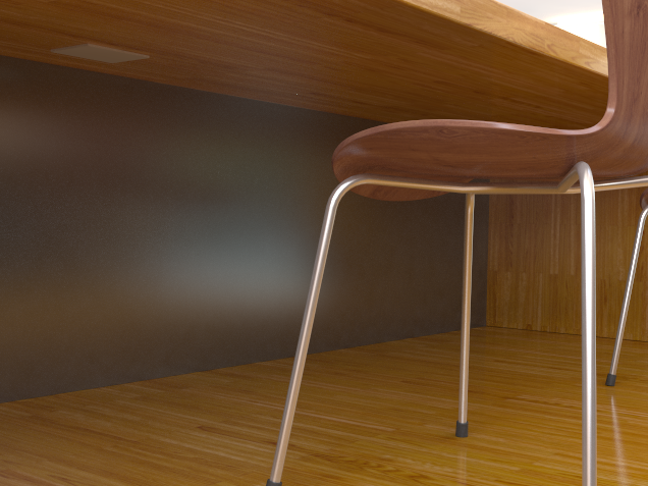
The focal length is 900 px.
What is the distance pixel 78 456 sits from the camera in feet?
3.76

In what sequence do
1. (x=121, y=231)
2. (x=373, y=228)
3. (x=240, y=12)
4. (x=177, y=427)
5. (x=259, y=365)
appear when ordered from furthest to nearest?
(x=373, y=228)
(x=259, y=365)
(x=121, y=231)
(x=177, y=427)
(x=240, y=12)

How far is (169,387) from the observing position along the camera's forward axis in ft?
5.33

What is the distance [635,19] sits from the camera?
850 millimetres

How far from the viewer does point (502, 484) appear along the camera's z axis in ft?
3.48

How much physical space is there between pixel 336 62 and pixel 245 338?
698 millimetres

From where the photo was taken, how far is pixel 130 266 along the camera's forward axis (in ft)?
5.44

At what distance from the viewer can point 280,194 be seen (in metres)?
1.97

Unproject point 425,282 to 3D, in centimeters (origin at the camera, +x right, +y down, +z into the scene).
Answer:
(27, 11, 244)

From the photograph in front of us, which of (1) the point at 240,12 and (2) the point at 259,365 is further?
(2) the point at 259,365

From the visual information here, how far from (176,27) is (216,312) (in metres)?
0.76

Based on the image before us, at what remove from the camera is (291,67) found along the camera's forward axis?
1.49m

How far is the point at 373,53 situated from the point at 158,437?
2.09 ft

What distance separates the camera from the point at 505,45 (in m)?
1.26

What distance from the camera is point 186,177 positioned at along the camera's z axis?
1.76 m

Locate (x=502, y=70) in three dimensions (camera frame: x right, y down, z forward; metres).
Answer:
(0.29, -0.28, 1.47)

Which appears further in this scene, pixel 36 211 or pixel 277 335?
pixel 277 335

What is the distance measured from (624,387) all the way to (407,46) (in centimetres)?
84

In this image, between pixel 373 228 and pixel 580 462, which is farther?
pixel 373 228

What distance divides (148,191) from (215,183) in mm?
174

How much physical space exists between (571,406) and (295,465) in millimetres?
608

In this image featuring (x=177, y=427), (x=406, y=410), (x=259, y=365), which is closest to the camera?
(x=177, y=427)

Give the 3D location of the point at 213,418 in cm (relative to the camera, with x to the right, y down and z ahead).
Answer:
(-17, 27, 138)
